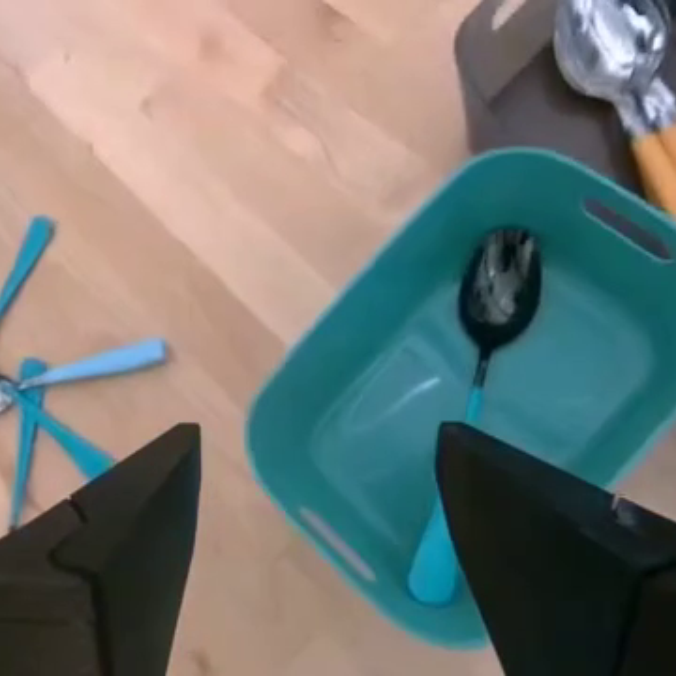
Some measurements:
- Which direction, right or left, would you tug the blue handle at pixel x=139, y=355 to get it nearer the middle of the image?
= right
- In normalised coordinates running from -1 at the right edge to +1 at the left edge, is the blue handle's horizontal coordinate negative or positive?
= positive
